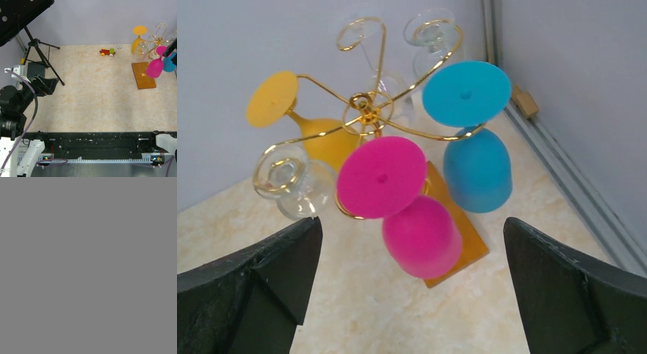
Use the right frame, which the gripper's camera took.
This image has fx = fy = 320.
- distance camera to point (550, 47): 51.6 centimeters
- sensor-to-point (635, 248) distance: 47.8 centimeters
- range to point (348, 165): 26.4 centimeters
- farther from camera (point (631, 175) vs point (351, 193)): Point (631, 175)
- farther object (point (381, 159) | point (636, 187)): Point (636, 187)
